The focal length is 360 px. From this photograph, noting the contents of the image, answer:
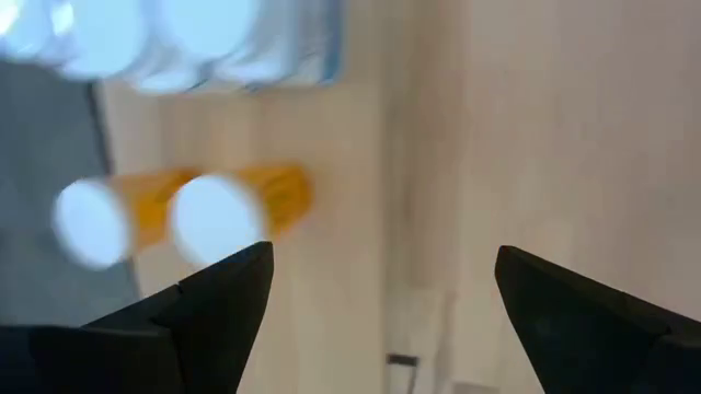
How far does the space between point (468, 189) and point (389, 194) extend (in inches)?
2.91

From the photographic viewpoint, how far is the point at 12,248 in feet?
6.06

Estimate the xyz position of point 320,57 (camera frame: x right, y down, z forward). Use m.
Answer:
(-0.015, -0.065, 0.160)

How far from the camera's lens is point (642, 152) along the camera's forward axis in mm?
279

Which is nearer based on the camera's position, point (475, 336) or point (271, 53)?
point (271, 53)

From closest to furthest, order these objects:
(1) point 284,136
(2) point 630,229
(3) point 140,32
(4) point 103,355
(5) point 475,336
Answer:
(4) point 103,355 < (3) point 140,32 < (1) point 284,136 < (2) point 630,229 < (5) point 475,336

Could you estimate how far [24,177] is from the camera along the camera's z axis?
169.5 centimetres

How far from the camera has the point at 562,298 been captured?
0.252ft

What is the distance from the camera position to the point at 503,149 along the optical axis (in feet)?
1.01

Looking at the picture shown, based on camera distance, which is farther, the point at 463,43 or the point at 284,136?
the point at 463,43

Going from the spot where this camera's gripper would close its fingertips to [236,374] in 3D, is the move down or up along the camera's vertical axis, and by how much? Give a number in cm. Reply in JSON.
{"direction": "down", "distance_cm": 2.2}

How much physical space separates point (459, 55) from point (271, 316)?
0.843 feet

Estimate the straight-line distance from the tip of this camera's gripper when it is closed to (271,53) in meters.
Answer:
0.09

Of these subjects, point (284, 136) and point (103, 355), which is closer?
point (103, 355)

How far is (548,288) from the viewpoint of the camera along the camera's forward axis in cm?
8.1

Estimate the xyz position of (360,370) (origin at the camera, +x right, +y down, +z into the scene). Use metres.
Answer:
(0.005, 0.111, 0.230)

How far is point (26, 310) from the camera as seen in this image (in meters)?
1.93

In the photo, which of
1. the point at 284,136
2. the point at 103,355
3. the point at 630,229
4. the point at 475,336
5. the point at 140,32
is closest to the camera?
the point at 103,355

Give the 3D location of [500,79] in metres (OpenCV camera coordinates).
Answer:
(0.123, -0.102, 0.296)

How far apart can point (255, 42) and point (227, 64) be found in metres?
0.02

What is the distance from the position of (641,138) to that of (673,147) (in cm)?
2.3

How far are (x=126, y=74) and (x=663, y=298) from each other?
412 millimetres

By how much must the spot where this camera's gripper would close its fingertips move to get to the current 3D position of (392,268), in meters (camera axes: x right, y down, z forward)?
(0.030, 0.052, 0.258)

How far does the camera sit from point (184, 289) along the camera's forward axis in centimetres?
7.4

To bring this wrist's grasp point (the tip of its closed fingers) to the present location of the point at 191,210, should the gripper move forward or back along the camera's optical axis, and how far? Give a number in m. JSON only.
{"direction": "forward", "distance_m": 0.047}

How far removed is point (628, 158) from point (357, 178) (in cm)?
23.6

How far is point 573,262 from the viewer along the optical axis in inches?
12.39
